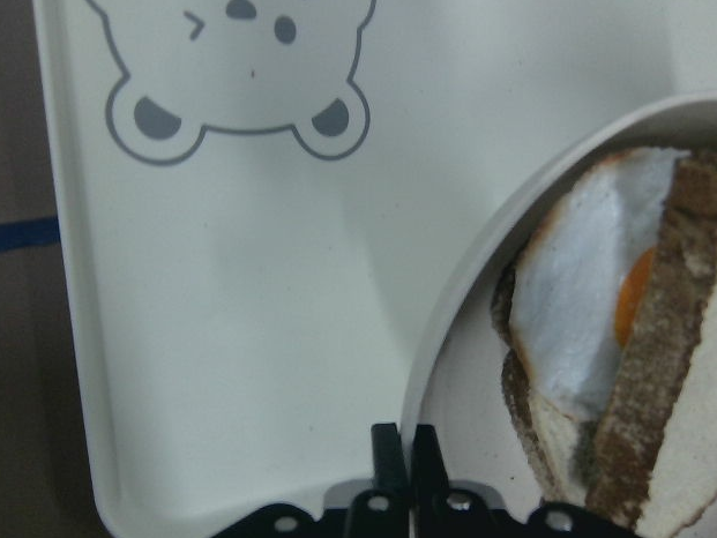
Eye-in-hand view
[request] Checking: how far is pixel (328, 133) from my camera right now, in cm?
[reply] 23.1 cm
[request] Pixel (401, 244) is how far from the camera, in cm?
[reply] 25.1 cm
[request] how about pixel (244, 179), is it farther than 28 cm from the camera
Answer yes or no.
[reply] no
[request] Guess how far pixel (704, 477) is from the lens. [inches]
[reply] 6.2 in
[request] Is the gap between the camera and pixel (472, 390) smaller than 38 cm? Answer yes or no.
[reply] yes
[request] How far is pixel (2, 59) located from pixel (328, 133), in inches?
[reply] 4.8 in
